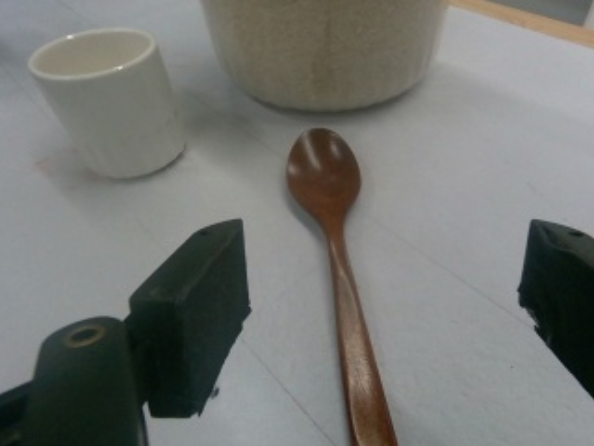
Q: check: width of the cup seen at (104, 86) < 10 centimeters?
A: yes
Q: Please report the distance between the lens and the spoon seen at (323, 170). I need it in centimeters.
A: approximately 22.3 centimeters
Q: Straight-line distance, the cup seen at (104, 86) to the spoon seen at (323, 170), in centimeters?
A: approximately 11.7 centimeters
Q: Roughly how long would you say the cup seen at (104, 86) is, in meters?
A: approximately 0.086 meters
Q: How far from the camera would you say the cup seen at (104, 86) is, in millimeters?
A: approximately 200 millimeters
